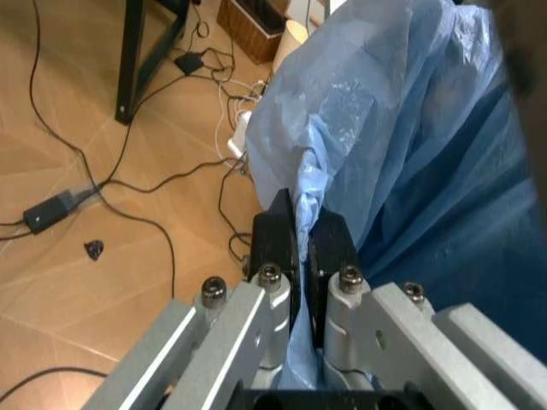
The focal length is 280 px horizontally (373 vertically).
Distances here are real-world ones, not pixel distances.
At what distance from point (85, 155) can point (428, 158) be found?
1130mm

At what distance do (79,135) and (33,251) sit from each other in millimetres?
382

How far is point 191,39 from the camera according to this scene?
1.666m

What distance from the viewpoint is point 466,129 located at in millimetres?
157

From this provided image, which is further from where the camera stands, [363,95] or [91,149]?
[91,149]

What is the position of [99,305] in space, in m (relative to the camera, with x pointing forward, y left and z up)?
(0.789, 0.498, -0.215)

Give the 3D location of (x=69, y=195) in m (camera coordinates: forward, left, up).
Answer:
(0.867, 0.643, 0.025)

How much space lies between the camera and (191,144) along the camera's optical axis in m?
1.263

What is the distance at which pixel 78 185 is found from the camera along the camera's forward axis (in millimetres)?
922

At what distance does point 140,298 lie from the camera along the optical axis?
2.791ft

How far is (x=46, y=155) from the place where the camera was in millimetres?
919

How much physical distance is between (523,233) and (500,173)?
0.029m

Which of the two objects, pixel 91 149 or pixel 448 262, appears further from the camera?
pixel 91 149

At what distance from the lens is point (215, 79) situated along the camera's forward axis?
1592 millimetres

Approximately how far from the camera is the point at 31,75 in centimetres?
99.1

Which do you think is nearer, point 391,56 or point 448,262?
point 391,56

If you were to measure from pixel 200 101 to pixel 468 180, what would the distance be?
142.4cm
